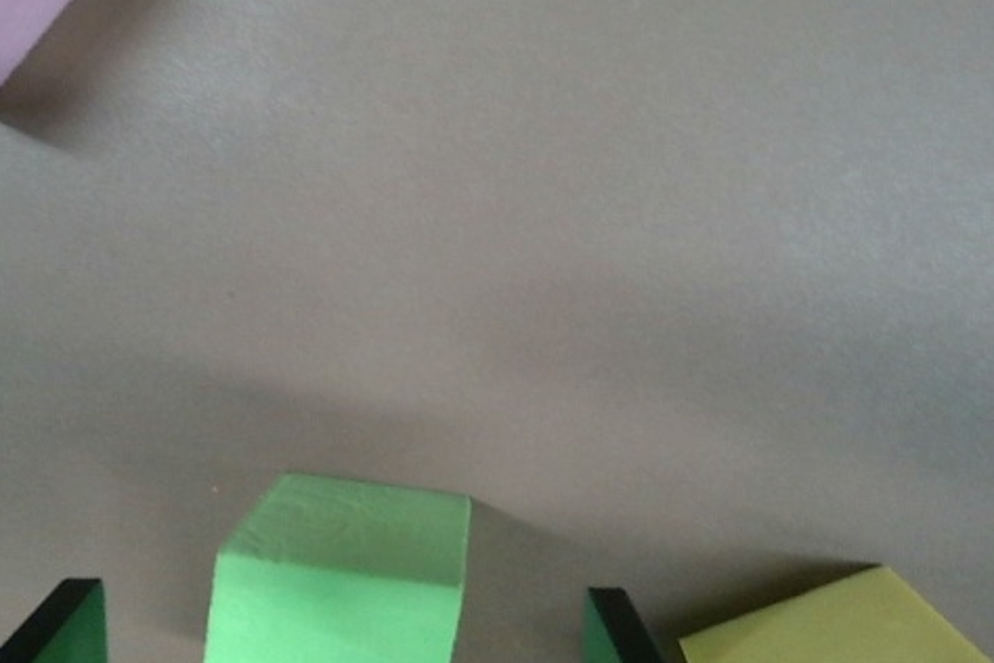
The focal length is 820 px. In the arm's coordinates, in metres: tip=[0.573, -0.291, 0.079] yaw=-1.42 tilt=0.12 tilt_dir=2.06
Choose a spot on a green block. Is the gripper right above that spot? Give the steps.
Green block: at (340, 573)
Going straight down, the gripper lands at: (369, 558)
Error right in the image ≈ -0.006 m
Error up in the image ≈ -0.001 m
Image right, in the arm's axes = (cos(yaw), sin(yaw)) = (cos(-1.42), sin(-1.42)) = (0.150, -0.989)
Image up, in the arm's axes = (-sin(yaw), cos(yaw)) = (0.989, 0.150)
Move = error right × image right + error up × image up = -0.006 × (0.150, -0.989) + (-0.001) × (0.989, 0.150) = (-0.002, 0.006) m
New position = tip + move = (0.573, -0.291) + (-0.002, 0.006) = (0.571, -0.285) m
Distance to move = √((-0.002)² + 0.006²) = 0.006 m
Lined up (within 0.02 m)? 0.006 < 0.02, so yes
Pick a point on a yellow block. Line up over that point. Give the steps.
Yellow block: at (854, 657)
Going straight down, the gripper lands at: (369, 558)
Error right in the image ≈ 0.121 m
Error up in the image ≈ -0.034 m
Image right, in the arm's axes = (cos(yaw), sin(yaw)) = (cos(-1.42), sin(-1.42)) = (0.150, -0.989)
Image up, in the arm's axes = (-sin(yaw), cos(yaw)) = (0.989, 0.150)
Move = error right × image right + error up × image up = 0.121 × (0.150, -0.989) + (-0.034) × (0.989, 0.150) = (-0.015, -0.125) m
New position = tip + move = (0.573, -0.291) + (-0.015, -0.125) = (0.558, -0.416) m
Distance to move = √((-0.015)² + (-0.125)²) = 0.126 m
Lined up before moving (within 0.02 m)? 0.126 ≥ 0.02, so no
